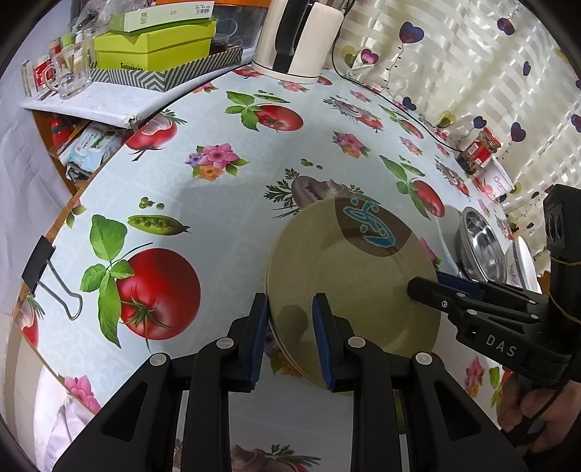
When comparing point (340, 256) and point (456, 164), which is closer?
point (340, 256)

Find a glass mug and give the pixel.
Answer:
[72, 72]

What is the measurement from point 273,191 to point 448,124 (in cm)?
61.2

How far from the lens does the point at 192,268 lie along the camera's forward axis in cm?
14.9

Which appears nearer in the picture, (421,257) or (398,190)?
(421,257)

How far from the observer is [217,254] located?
0.523 ft

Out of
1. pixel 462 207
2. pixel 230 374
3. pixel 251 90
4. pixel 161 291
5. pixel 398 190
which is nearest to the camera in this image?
pixel 230 374

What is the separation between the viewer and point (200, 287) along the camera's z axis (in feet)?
0.48

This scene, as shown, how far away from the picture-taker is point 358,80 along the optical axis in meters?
0.47

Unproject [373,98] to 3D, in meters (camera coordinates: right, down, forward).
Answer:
(0.207, -0.355, 0.433)

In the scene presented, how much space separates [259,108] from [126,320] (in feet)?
0.94

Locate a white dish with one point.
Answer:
(523, 261)

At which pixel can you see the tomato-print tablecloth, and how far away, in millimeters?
(225, 225), 172 millimeters

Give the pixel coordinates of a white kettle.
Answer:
[294,36]

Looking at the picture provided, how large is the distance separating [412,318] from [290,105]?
1.019ft

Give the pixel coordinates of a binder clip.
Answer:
(47, 276)

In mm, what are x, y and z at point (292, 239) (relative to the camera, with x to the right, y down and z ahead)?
(2, -3, 139)

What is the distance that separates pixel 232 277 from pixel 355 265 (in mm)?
90

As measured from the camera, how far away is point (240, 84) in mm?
288

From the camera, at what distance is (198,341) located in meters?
0.13

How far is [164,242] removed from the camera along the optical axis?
0.496ft

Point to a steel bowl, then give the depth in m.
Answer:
(479, 247), 0.254 m

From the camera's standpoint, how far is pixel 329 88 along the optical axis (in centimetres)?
37.8
